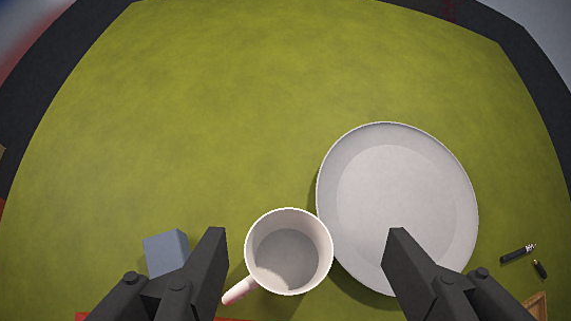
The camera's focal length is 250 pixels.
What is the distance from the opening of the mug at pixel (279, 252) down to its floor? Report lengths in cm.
around 6.4 cm
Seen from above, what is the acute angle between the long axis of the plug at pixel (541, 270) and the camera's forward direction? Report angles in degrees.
around 44°
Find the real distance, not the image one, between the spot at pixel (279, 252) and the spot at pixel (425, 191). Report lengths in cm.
around 19.8 cm
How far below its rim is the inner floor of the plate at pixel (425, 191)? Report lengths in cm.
around 1.7 cm
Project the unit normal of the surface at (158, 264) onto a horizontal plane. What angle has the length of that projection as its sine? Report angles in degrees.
around 0°
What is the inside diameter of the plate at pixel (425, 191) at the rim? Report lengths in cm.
around 21.7 cm
